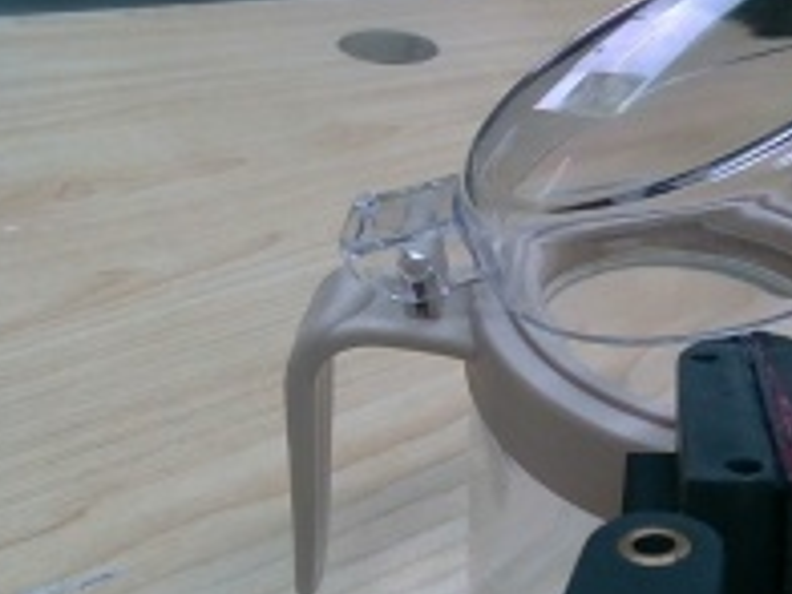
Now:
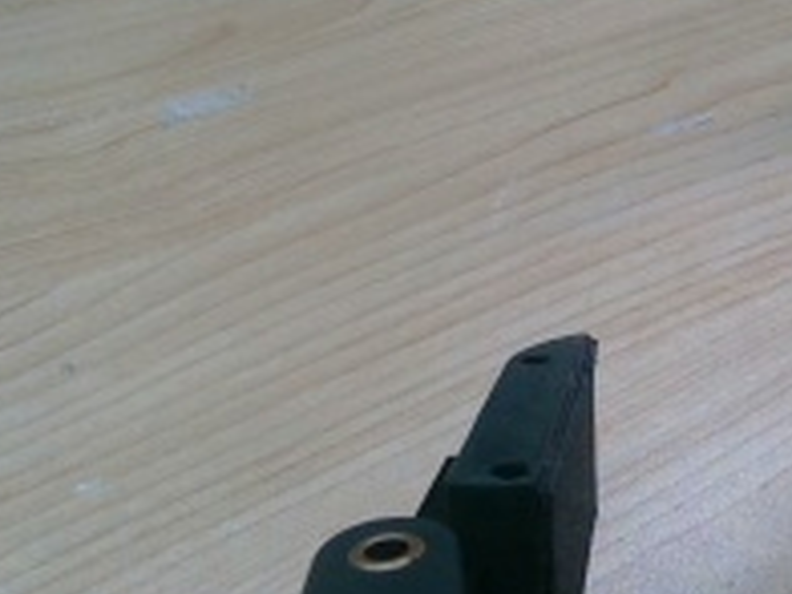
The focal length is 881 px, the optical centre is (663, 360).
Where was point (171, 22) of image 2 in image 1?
out of view
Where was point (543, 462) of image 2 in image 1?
on the gripper
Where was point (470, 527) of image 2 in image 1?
on the gripper
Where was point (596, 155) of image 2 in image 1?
out of view
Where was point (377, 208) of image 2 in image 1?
out of view
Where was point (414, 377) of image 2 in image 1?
out of view
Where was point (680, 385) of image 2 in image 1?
out of view
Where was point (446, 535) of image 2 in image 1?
on the gripper
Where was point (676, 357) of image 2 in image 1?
out of view
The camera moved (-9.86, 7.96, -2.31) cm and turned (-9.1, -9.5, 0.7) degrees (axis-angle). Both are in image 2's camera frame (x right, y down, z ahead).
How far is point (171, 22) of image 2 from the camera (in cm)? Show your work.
Match in image 1: out of view, so can't triangulate
Estimated depth ≈ 25.7 cm
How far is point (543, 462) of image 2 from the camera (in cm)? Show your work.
Match in image 1: it moves with the camera, so can't triangulate
Estimated depth ≈ 7.5 cm
